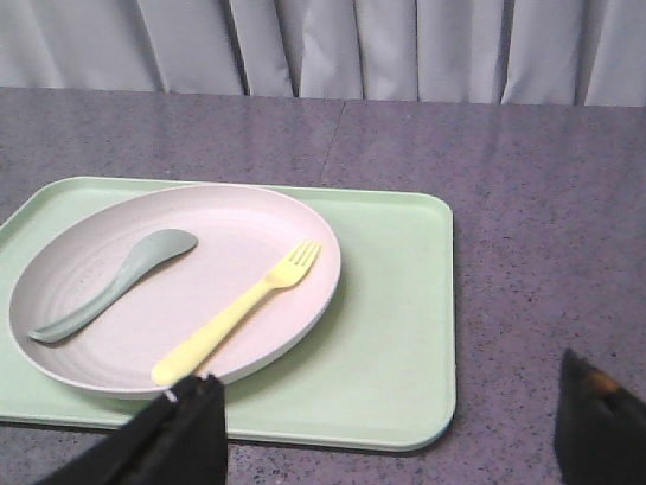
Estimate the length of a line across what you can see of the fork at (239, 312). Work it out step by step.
True span ≈ 15.8 cm
Endpoints: (156, 382), (319, 245)
Span in pixels = √((319 - 156)² + (382 - 245)²) = 213 px
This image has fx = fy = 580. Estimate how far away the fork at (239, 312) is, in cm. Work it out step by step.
Depth = focal length · true span / span in pixels = 580 · 15.8 / 213 = 43.0 cm
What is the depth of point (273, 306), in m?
0.431
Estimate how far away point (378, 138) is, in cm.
65.2
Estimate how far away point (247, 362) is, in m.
0.351
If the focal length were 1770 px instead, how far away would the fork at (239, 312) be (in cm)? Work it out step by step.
Depth = focal length · true span / span in pixels = 1770 · 15.8 / 213 = 131.3 cm
